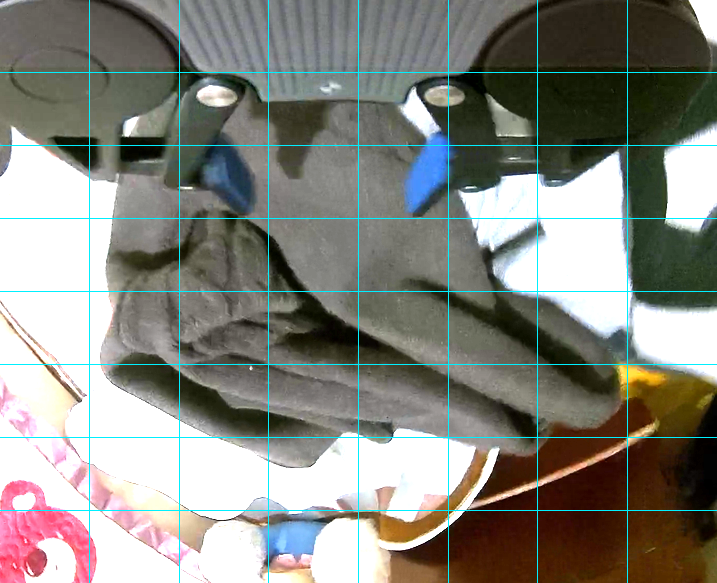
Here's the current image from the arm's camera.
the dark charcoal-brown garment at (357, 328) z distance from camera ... 0.22 m.
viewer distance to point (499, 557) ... 0.30 m.
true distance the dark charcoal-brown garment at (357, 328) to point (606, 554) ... 0.31 m.
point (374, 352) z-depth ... 0.24 m.
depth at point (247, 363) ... 0.23 m.
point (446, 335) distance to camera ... 0.22 m.
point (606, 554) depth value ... 0.23 m.
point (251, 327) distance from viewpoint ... 0.22 m.
